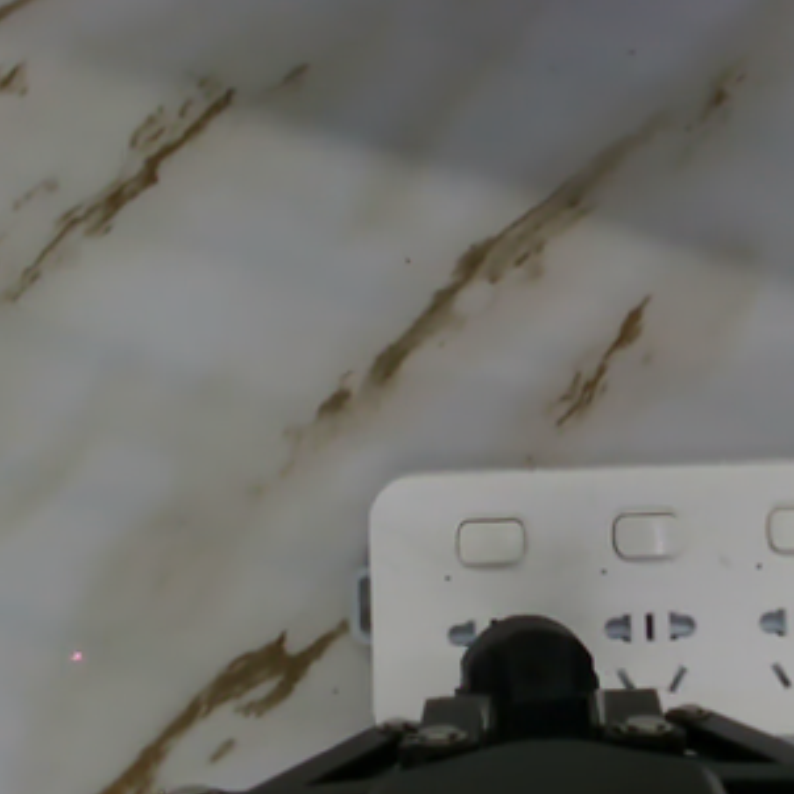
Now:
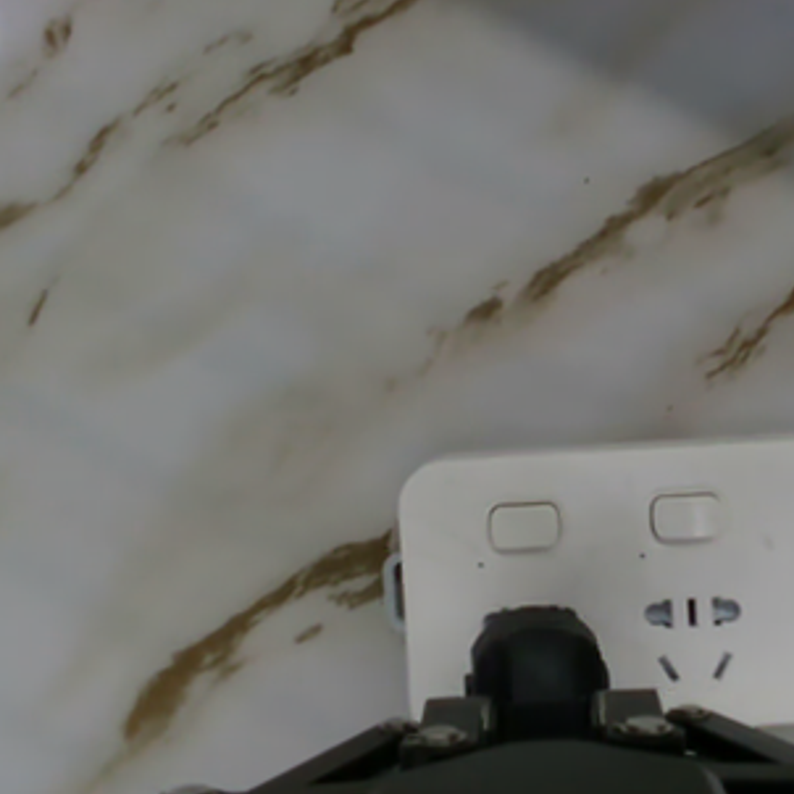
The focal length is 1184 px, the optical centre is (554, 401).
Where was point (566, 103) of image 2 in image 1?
[373, 192]
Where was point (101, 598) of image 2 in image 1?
[12, 757]
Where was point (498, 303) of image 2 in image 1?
[346, 393]
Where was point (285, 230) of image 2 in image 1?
[125, 363]
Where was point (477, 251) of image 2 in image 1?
[315, 347]
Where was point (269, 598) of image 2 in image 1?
[178, 722]
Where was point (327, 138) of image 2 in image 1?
[149, 267]
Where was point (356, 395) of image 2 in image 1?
[225, 508]
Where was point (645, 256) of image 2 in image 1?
[477, 320]
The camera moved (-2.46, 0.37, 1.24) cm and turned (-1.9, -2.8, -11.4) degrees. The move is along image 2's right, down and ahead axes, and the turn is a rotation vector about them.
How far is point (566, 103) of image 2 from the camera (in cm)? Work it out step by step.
In image 1: (373, 192)
Lens distortion: small
With the camera's turn undone = (373, 192) rotated by (1.9, 2.8, 11.4) degrees = (479, 127)
Shift in x = 479 − 566 = -87 px
Pixels from centre = 479 − 554 = -75 px
Depth = (focal length × move right − pixels from centre × move ahead) ÷ shift = (1184 × (-2.46) − (-75) × 1.24) ÷ (-87) = (-2912.64 − (-93)) ÷ (-87) = -2819.64 ÷ (-87) = 32.4 cm
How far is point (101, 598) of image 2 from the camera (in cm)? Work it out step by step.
In image 1: (12, 757)
Lens distortion: small
With the camera's turn undone = (12, 757) rotated by (1.9, 2.8, 11.4) degrees = (31, 603)
Shift in x = 31 − 101 = -70 px
Pixels from centre = 31 − 554 = -523 px
Depth = (focal length × move right − pixels from centre × move ahead) ÷ shift = (1184 × (-2.46) − (-523) × 1.24) ÷ (-70) = (-2912.64 − (-648.52)) ÷ (-70) = -2264.12 ÷ (-70) = 32.3 cm
